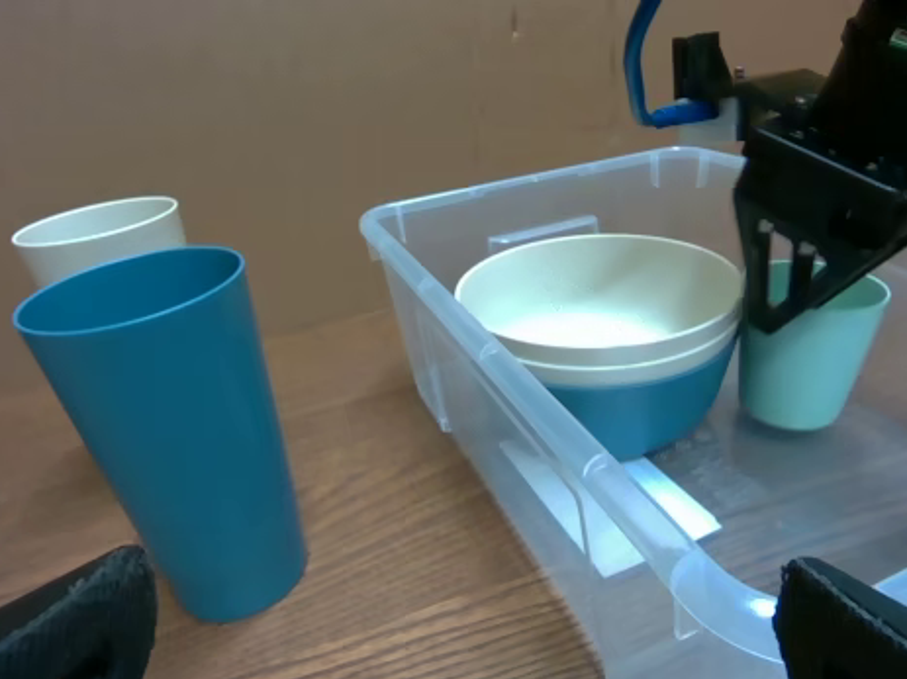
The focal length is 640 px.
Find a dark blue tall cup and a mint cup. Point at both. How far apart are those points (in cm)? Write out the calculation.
Dark blue tall cup: pixel (140, 333), depth ≈ 23.0 cm
Mint cup: pixel (802, 362), depth ≈ 34.6 cm
Gap in the image plane ≈ 30.1 cm
Depth gap = 34.6 − 23.0 = 11.6 cm
Distance = √(gap in the image plane² + depth gap²) = √(30.1² + 11.6²) = 32.3 cm
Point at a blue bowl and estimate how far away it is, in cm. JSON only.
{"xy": [639, 417], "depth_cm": 34.0}
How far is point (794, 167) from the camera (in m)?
0.275
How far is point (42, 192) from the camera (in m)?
0.490
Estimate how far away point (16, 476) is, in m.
0.443
